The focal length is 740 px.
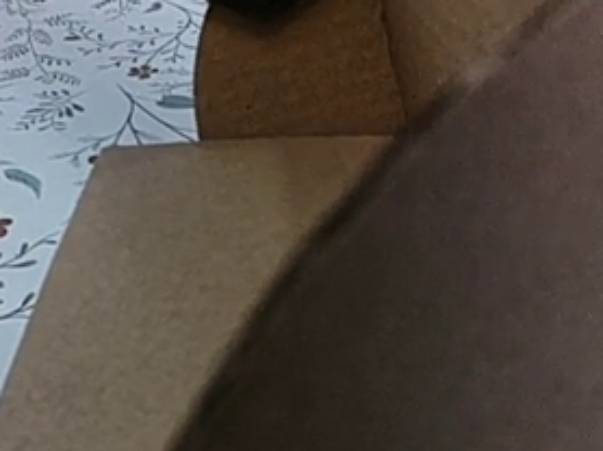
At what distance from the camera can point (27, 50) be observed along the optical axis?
0.442 meters

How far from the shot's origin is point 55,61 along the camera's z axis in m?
0.427

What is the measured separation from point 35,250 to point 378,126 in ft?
0.589

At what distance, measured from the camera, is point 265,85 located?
0.135 metres

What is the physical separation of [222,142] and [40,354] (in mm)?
64

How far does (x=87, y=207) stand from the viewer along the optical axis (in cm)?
11.1

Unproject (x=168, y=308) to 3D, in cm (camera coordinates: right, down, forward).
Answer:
(-1.6, 1.0, 8.6)

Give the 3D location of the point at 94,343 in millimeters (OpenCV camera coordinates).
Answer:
(-23, 13, 80)

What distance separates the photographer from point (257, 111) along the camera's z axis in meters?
0.137

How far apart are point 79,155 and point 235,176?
23.7cm

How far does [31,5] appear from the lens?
52.2 centimetres

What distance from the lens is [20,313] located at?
0.243 metres

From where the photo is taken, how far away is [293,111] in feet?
0.452

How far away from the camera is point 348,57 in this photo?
5.26 inches

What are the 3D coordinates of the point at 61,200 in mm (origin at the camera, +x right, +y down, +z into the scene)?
(-101, -12, 304)
